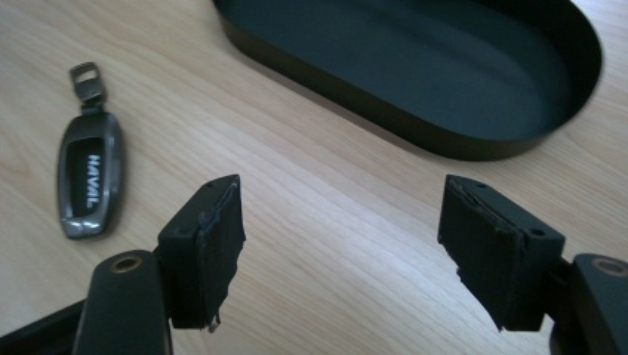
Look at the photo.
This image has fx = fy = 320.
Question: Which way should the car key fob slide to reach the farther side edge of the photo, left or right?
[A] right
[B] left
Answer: [A] right

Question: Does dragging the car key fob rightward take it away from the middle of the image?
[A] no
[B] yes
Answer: [A] no

